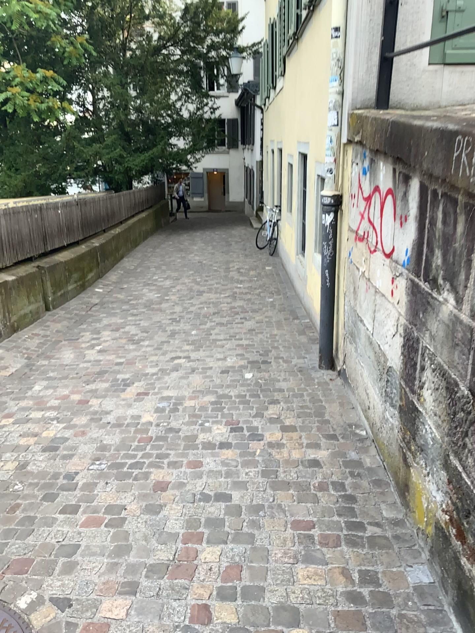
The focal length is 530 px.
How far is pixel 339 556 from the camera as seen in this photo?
213 cm

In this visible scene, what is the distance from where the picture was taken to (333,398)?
367 cm

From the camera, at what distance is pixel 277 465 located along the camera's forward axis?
9.34ft

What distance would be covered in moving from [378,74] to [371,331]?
1.67 metres

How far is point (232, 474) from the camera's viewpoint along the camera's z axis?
9.06 ft

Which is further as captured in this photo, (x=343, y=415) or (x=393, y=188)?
(x=343, y=415)

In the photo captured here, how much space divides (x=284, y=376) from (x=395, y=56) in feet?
7.70

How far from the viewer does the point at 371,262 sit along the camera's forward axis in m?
3.17

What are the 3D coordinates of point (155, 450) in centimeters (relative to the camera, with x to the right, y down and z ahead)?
(-47, 81, 305)

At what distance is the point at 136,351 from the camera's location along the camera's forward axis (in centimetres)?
484

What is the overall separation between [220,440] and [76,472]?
83 centimetres

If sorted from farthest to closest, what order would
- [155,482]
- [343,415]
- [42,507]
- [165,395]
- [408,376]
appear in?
1. [165,395]
2. [343,415]
3. [155,482]
4. [42,507]
5. [408,376]

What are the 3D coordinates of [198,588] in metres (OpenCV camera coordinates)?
(-0.14, 1.05, 1.98)

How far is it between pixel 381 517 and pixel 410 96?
259cm

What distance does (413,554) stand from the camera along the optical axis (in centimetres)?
211

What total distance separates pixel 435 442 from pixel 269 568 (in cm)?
82

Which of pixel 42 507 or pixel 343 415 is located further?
pixel 343 415

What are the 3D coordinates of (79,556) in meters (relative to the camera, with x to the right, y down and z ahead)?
(-0.65, 1.03, 2.19)

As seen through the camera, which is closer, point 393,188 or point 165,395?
point 393,188

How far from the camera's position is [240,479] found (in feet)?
8.89

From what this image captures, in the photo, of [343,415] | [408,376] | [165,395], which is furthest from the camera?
[165,395]

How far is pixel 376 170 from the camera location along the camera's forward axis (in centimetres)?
303

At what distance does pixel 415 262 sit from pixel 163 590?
165cm
